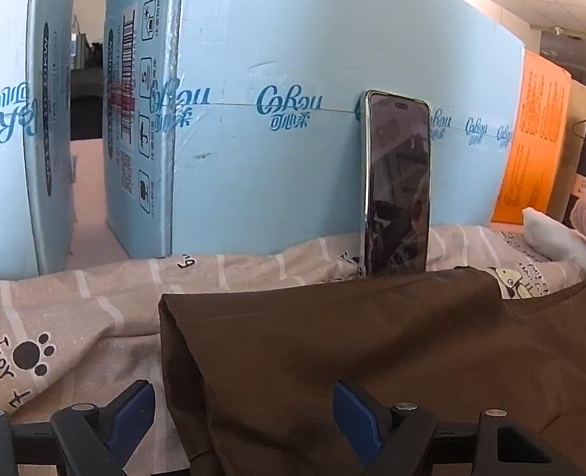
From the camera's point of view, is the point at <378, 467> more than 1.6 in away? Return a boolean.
true
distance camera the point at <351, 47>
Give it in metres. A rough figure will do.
0.28 m
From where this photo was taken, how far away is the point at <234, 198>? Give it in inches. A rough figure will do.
11 in
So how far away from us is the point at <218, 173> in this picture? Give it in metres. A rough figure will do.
0.26 m
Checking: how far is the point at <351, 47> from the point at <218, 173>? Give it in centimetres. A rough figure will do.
14 cm
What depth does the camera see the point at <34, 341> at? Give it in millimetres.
158 mm
